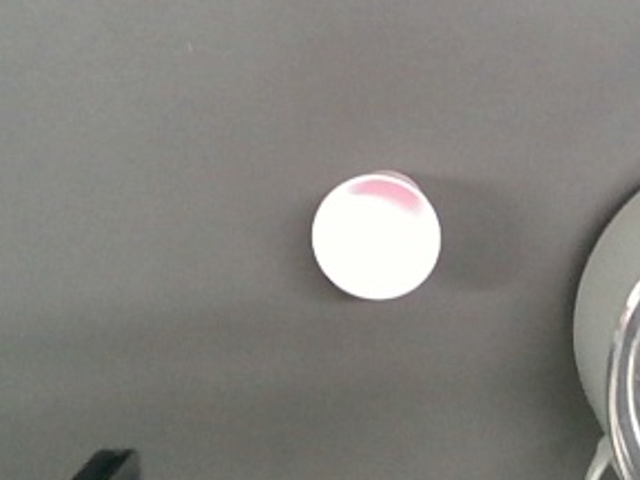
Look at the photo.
Q: In three-dimensional space, how far apart are point (288, 1) and point (147, 410), in centimetres? Answer in JSON.
A: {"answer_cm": 31.1}
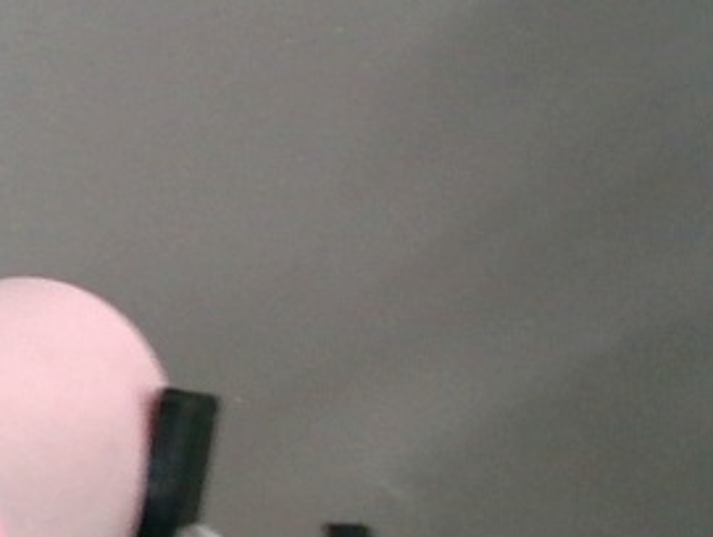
Q: In three-dimensional space, how far apart are point (46, 172) and point (80, 67), in centimetres? Answer in JSON.
A: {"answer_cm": 6.4}
